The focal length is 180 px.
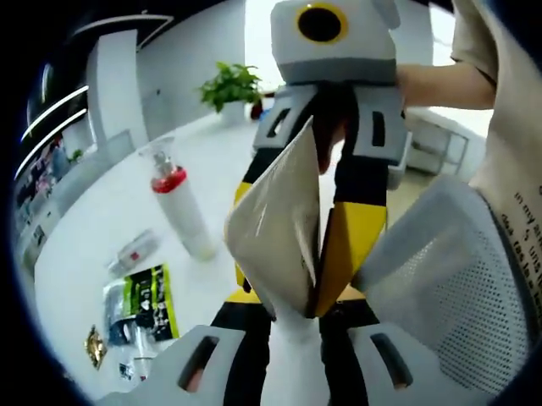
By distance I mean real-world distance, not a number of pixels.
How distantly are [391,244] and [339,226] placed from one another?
0.144 meters

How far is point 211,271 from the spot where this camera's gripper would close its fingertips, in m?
0.138

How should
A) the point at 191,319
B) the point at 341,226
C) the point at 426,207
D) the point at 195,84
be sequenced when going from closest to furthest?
1. the point at 341,226
2. the point at 426,207
3. the point at 191,319
4. the point at 195,84

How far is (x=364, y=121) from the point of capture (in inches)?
2.99

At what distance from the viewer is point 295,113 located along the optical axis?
9.3 cm

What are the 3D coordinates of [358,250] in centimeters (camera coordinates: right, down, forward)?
(2.6, 1.6, 6.2)

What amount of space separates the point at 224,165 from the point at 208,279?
33.1 centimetres

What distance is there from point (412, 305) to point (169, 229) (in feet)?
1.284

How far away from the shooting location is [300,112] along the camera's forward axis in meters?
0.092

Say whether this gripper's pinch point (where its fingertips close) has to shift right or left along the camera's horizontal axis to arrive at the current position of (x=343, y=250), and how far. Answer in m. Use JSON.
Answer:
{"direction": "right", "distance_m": 0.023}

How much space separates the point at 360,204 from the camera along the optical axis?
6.5 centimetres

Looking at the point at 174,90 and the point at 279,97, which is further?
the point at 174,90

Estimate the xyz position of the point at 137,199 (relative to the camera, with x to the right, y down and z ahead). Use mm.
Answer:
(-402, -24, 355)

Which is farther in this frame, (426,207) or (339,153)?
(339,153)

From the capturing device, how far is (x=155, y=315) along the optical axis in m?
0.150

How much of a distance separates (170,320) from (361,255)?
0.225 meters

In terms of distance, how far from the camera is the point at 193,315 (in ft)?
0.538

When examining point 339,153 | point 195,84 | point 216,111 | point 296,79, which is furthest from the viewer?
point 195,84

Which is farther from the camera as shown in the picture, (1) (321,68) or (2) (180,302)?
(2) (180,302)

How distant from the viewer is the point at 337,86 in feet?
0.305

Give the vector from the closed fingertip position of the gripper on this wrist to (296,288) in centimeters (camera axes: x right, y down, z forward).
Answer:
(0.6, -1.9, -5.9)

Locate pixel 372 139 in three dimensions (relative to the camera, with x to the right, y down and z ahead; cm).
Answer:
(3.8, -3.1, 7.2)

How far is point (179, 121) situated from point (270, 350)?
309.3 cm

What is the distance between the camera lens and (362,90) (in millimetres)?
82

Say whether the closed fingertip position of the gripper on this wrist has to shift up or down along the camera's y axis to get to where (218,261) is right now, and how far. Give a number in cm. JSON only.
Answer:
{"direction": "down", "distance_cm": 2.3}

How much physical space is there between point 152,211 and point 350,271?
41.1 centimetres

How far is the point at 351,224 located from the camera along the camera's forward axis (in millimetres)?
64
